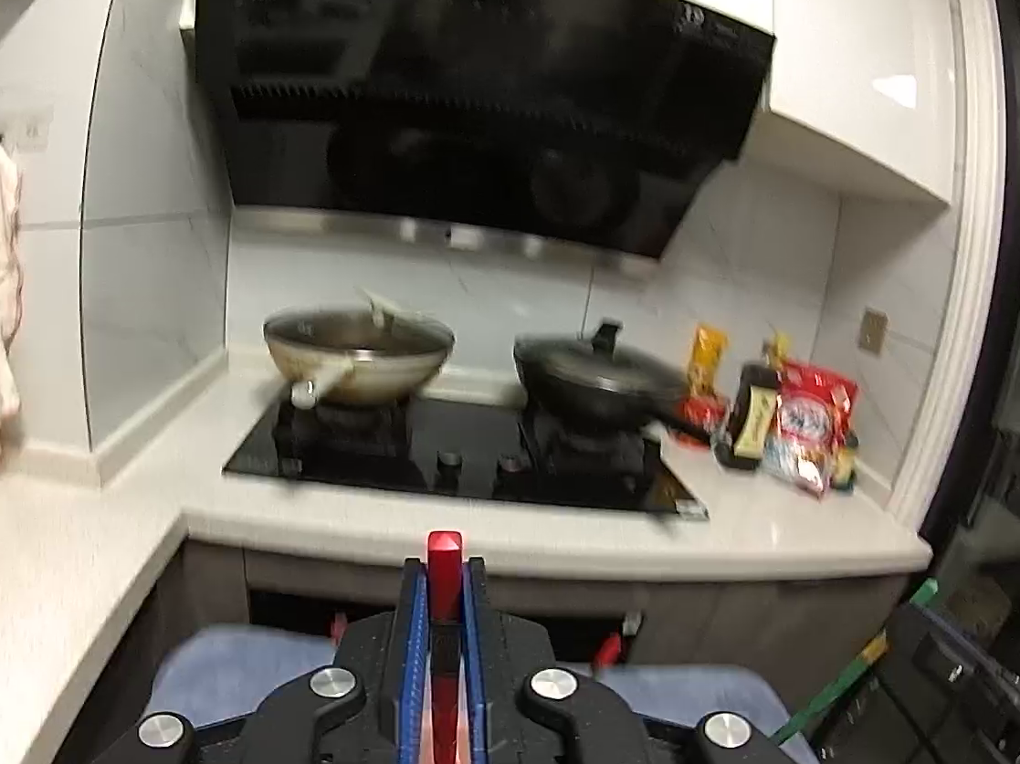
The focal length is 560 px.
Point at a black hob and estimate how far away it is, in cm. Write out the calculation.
Position in the image: (419, 446)
Opposite edges: (253, 429), (667, 467)
Span in pixels = √((667 − 253)² + (467 − 429)²) = 416 px
True span ≈ 73.2 cm
Depth = focal length × true span ÷ span in pixels = 560 × 73.2 ÷ 416 = 98.5 cm
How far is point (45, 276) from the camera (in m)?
0.567
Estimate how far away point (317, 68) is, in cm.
71.0
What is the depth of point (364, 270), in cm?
115.7
